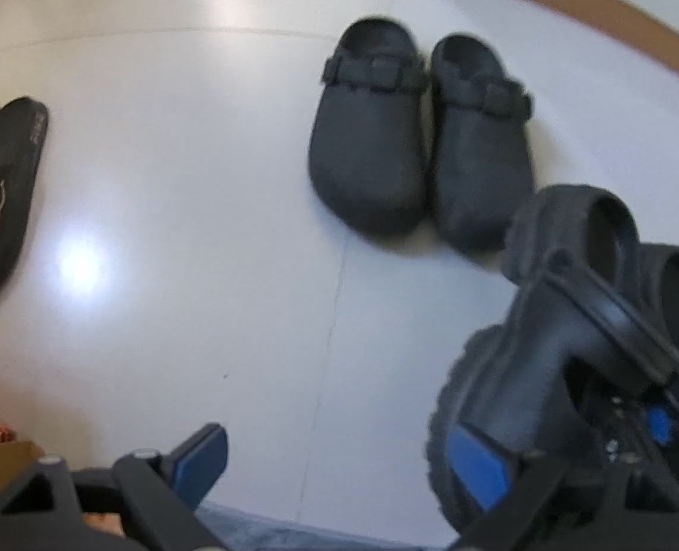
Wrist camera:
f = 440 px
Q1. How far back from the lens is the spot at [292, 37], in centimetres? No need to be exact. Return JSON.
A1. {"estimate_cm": 52}

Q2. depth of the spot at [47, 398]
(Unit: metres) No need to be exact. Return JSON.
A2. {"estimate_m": 0.37}

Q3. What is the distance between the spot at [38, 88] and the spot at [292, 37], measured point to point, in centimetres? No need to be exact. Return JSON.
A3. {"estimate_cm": 37}

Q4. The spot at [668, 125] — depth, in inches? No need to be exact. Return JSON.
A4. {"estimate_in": 21}

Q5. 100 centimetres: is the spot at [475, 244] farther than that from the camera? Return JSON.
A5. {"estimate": false}

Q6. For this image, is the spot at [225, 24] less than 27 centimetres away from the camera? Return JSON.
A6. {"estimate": false}

